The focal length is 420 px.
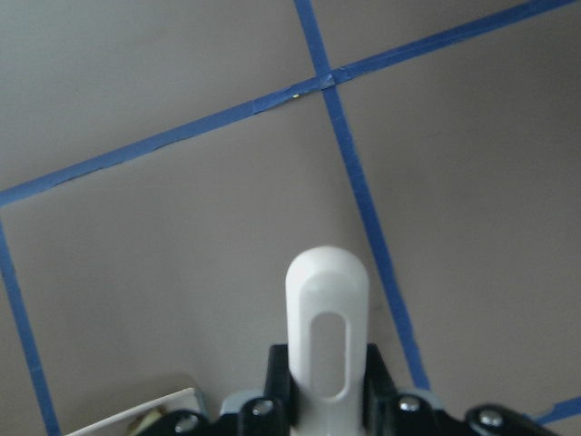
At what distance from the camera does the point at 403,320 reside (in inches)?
10.32

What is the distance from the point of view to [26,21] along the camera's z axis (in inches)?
11.54

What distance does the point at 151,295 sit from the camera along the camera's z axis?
0.914ft

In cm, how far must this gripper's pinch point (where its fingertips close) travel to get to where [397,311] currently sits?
11.5

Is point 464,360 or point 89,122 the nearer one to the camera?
point 464,360

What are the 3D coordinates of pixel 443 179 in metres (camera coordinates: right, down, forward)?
(0.095, -0.025, 0.263)

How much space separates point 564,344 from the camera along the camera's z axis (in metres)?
0.25

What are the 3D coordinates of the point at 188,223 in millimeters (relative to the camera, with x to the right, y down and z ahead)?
(-68, 3, 278)

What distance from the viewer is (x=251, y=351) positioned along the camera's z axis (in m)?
0.27

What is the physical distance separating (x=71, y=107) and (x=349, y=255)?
9.52 inches

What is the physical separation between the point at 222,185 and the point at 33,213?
0.13 m

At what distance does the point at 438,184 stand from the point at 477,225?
34 mm

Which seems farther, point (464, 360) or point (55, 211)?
point (55, 211)

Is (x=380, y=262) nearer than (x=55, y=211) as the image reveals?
Yes

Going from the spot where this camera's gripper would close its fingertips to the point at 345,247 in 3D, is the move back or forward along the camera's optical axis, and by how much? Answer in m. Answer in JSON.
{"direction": "forward", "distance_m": 0.107}

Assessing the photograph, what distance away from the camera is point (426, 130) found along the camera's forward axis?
26.5 centimetres

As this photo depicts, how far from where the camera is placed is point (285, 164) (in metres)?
0.27

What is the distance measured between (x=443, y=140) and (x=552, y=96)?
0.233 feet

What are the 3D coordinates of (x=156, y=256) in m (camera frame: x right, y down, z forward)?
(-0.089, 0.025, 0.279)

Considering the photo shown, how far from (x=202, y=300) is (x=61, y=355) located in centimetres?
10.5

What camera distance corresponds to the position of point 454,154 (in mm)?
263

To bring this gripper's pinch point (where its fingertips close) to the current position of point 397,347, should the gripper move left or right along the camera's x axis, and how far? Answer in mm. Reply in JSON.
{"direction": "right", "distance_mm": 53}

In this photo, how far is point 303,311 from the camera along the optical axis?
0.438ft

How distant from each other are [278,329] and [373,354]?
0.428 feet

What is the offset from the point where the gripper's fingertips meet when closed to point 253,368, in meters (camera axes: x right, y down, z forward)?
(-0.037, 0.038, 0.110)
